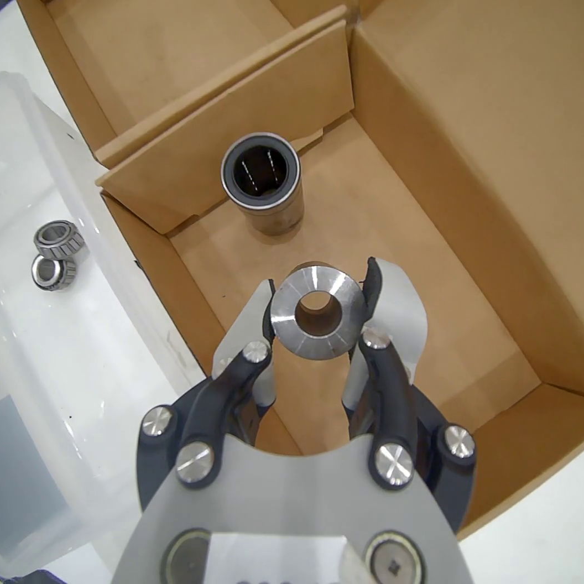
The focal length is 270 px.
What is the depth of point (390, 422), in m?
0.06
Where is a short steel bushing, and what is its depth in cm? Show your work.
Pixel: (291, 312)
Opposite edges: (297, 355), (339, 270)
Size in the image = √((339 − 297)² + (355 − 270)²) = 95 px
Actual size ≈ 3.9 cm
Depth = focal length × actual size / size in the image = 270 × 3.9 / 95 = 11.1 cm
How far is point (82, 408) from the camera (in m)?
0.23
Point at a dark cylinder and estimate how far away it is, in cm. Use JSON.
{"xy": [262, 182], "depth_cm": 19.3}
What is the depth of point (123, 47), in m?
0.25
